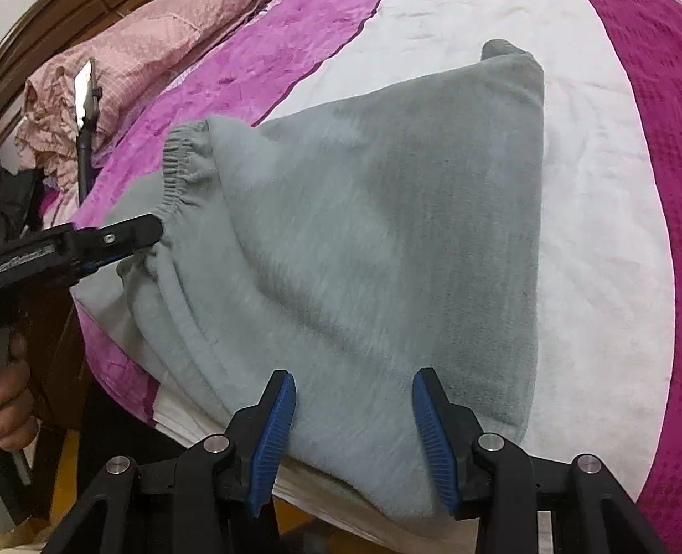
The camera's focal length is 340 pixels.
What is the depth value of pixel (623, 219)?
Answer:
Its depth is about 4.0 inches.
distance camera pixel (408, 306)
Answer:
Depth: 4.8 inches.
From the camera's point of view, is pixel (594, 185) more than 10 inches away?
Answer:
no
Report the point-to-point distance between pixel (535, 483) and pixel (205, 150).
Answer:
~9.0 inches
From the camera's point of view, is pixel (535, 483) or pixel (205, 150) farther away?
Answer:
That would be pixel (205, 150).
